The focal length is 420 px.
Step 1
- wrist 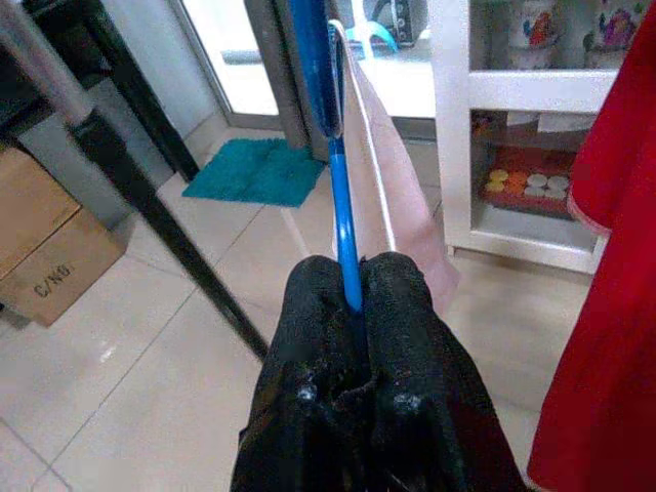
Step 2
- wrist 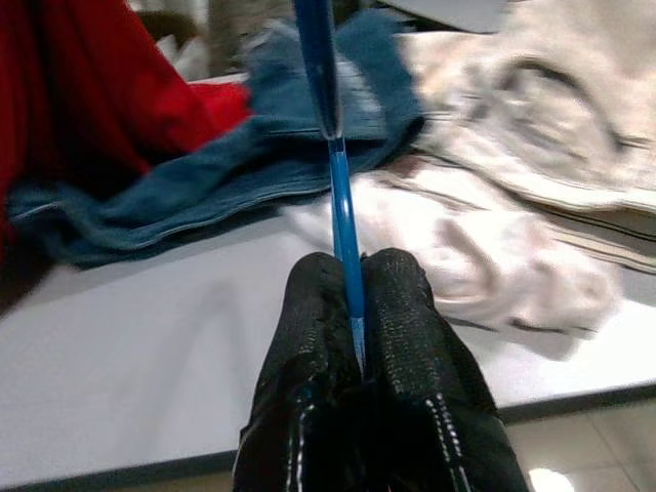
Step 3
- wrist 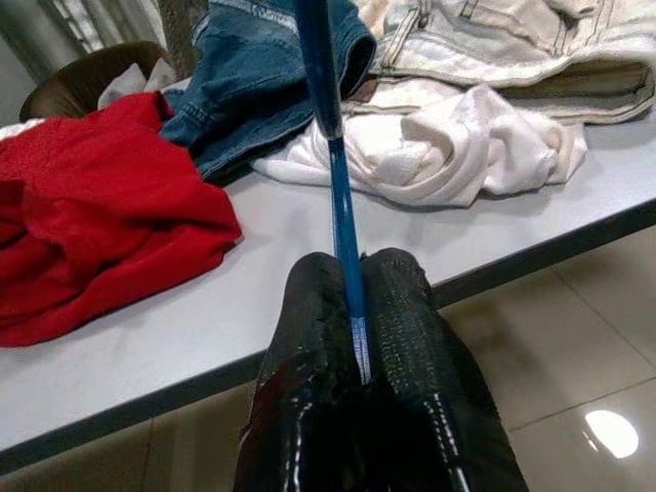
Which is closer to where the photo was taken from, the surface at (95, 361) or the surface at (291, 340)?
the surface at (291, 340)
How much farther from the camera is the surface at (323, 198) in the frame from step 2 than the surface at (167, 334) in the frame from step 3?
10.6 centimetres
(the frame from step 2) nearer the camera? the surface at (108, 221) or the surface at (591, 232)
the surface at (591, 232)
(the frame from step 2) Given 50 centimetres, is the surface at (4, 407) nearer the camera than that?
yes
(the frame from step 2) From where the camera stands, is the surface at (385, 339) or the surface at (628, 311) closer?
the surface at (385, 339)
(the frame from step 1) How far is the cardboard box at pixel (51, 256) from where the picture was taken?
123.0 centimetres
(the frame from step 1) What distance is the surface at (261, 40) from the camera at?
106.7 centimetres
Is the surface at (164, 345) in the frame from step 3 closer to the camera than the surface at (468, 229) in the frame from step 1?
yes
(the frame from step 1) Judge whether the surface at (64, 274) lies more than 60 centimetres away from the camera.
yes
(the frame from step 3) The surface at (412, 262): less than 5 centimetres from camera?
no
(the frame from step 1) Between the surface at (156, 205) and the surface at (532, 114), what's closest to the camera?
the surface at (156, 205)
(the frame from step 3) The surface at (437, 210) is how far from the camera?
21.6 centimetres
